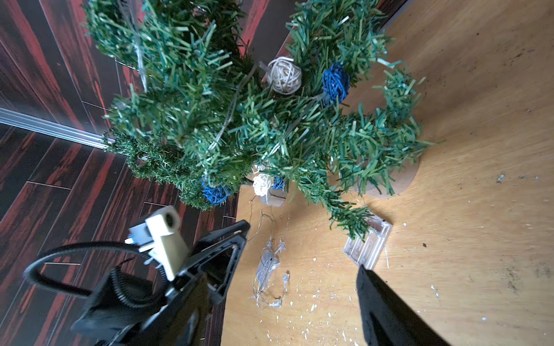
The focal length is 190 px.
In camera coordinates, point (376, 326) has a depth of 79 millimetres.
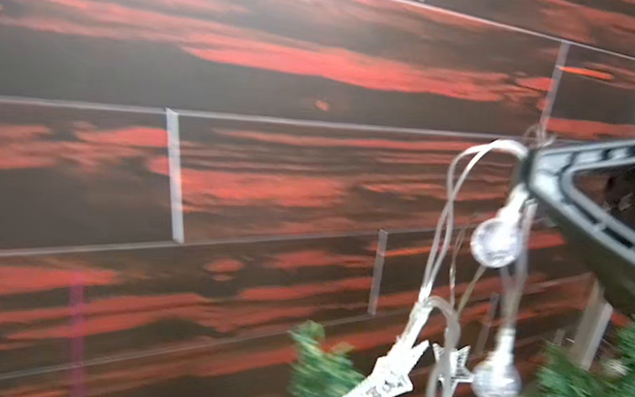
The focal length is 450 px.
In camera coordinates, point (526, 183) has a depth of 140 millimetres.
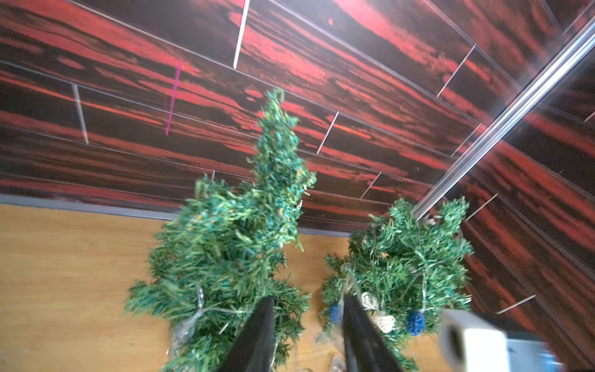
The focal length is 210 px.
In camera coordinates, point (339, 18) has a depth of 357 millimetres.
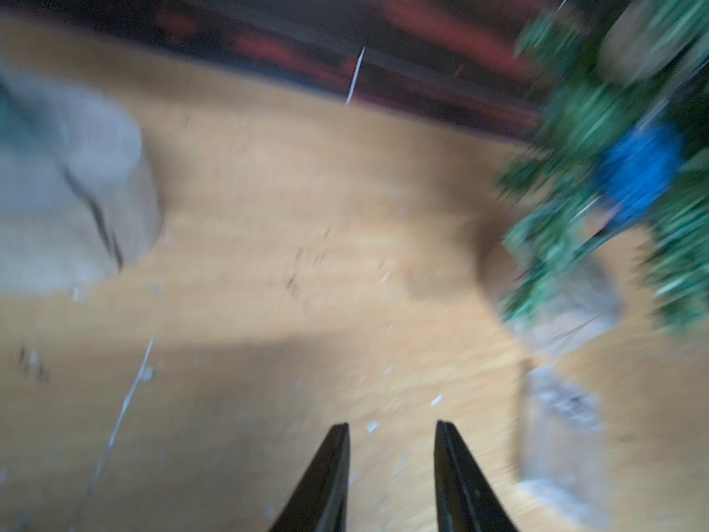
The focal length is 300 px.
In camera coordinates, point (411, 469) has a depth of 161 millimetres.
